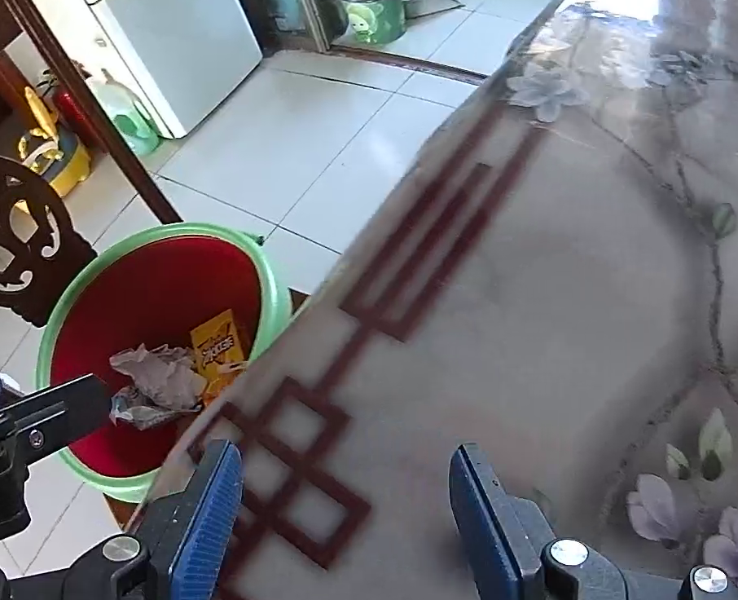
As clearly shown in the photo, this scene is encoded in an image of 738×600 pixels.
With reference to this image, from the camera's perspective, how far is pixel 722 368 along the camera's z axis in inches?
8.05

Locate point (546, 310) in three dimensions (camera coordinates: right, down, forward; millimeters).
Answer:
(89, 4, 240)

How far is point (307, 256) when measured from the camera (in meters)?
1.245

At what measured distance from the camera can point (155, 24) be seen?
4.245 feet

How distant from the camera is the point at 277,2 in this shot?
64.72 inches

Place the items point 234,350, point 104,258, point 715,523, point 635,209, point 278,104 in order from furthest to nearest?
point 278,104
point 234,350
point 104,258
point 635,209
point 715,523

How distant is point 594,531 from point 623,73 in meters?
0.314

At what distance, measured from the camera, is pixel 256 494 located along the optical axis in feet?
0.726

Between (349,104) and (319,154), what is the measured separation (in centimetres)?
23.1

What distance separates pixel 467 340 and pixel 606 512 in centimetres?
10.5

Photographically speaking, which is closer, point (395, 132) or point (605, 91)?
point (605, 91)

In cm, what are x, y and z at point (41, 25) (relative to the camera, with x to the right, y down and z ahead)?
(-34.8, -30.5, 39.9)

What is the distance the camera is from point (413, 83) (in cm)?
151.1

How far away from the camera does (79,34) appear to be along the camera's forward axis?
1.272m

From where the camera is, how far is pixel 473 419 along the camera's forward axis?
0.220 meters

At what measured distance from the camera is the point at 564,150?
0.946 ft

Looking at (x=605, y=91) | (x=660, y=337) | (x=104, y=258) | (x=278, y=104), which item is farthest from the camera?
(x=278, y=104)

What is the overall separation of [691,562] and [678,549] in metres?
0.010

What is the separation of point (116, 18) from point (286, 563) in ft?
5.010

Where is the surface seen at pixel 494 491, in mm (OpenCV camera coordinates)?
(26, 39, 95)

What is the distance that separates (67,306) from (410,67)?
1454mm

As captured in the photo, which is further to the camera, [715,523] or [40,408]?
[715,523]
